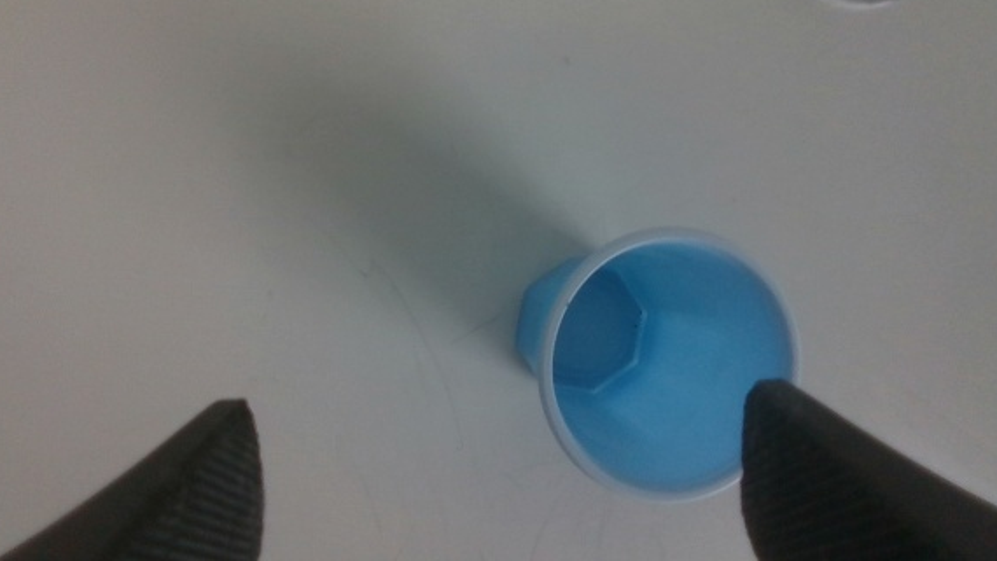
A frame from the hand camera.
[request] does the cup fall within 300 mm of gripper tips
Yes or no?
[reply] yes
